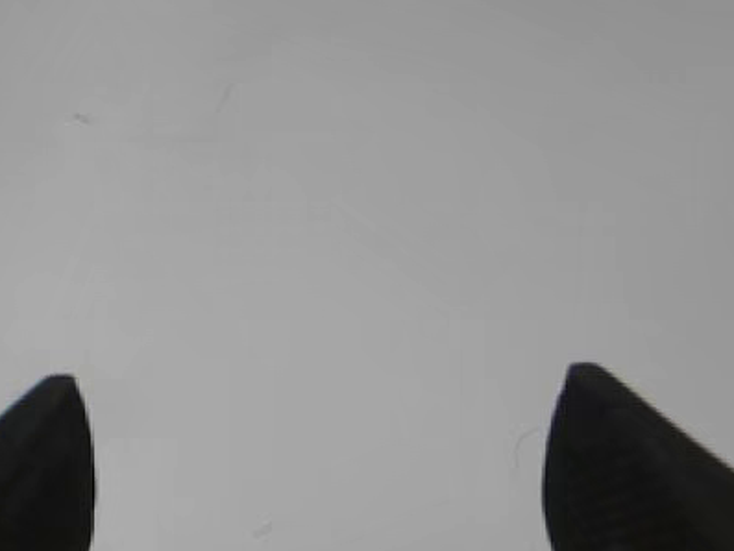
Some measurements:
Query: Which has the larger distance to the camera, the spot at (653, 428) or the spot at (723, 204)?
Result: the spot at (723, 204)
Query: Depth difference? the spot at (666, 34) vs. the spot at (479, 431). Report lengths in centimetres.
Result: about 14.7 cm
Query: What's the camera's distance to the spot at (121, 21)? Report lengths in centimetres.
Result: about 48.3 cm
Query: What's the camera depth reading for the spot at (437, 95)? Report lengths in centimetres.
Result: about 46.3 cm
Query: Guess how far the spot at (655, 126) is from the lens. Report lengths in centimetres.
Result: about 45.8 cm
Query: how far is it the spot at (653, 428) to the spot at (121, 21)
Report lengths in centimetres.
Result: about 44.2 cm
